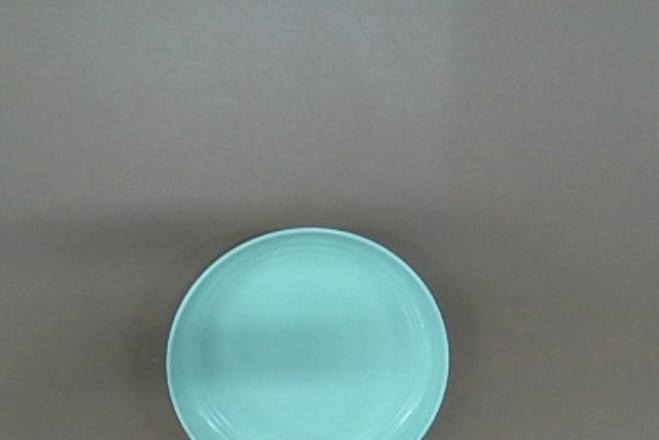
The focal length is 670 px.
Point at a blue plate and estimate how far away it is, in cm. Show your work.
Location: (308, 343)
Edges: (168, 361), (447, 361)
Size in the image = 447 - 168 = 279 px
Physical size ≈ 19.6 cm
Distance = focal length · physical size / size in the image = 670 · 19.6 / 279 = 47.1 cm
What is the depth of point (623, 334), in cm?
49.6
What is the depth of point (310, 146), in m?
0.462
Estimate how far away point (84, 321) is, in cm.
47.9
